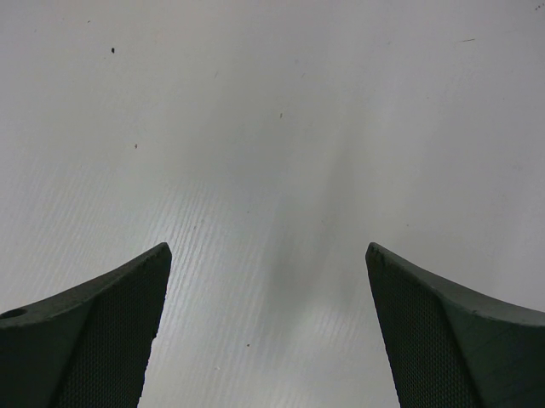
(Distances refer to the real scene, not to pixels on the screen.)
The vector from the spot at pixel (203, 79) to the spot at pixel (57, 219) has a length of 16cm.
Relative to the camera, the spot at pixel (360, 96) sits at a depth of 26cm.
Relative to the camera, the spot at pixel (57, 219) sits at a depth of 26cm.
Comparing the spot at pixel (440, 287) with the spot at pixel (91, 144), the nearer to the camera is the spot at pixel (440, 287).
